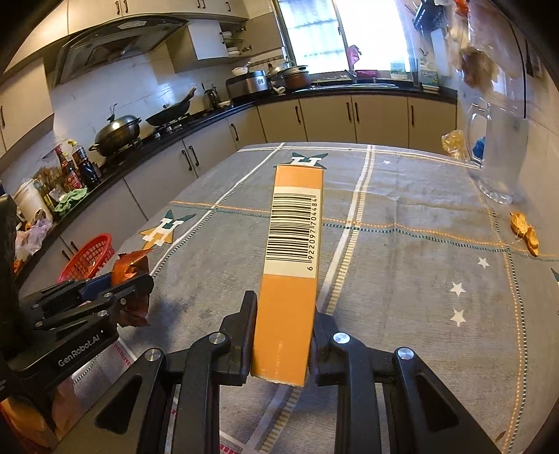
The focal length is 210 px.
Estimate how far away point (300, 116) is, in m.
1.325
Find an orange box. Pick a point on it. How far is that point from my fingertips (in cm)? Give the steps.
Where the fingertips would meet: at (277, 300), depth ~ 12.9 cm
Orange box: at (292, 265), depth ~ 8.8 cm
Forward = object depth - fingertip depth = 8.8 - 12.9 = -4.1 cm
Right of the fingertips ~ 0.6 cm
Down from the fingertips ~ -2.6 cm
Distance = sqrt(forward**2 + right**2 + down**2) = sqrt((-4.1)**2 + 0.6**2 + (-2.6)**2) = 4.9 cm
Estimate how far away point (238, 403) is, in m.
0.119
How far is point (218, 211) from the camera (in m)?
0.315
